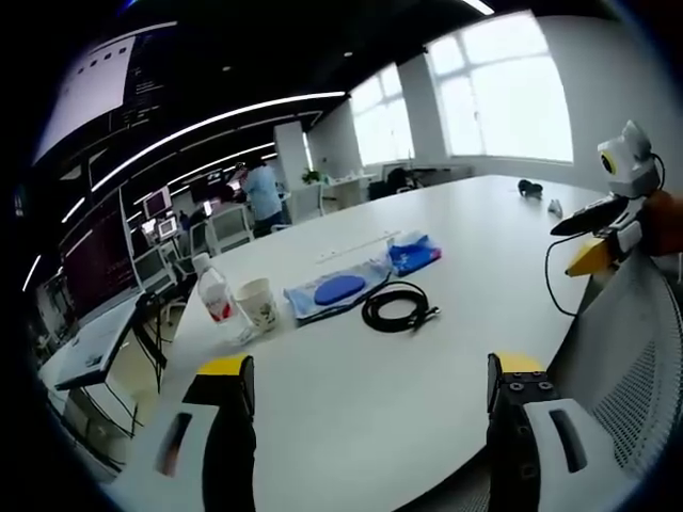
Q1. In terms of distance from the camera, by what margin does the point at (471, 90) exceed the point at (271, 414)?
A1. 1700 mm

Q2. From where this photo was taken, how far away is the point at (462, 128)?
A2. 2347 mm

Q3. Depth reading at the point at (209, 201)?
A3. 2667 mm

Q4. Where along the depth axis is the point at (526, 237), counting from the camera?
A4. 523 mm

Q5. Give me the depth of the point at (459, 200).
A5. 1010 mm

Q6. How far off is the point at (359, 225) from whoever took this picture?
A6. 892 mm

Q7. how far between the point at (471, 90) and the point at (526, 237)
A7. 2620 mm

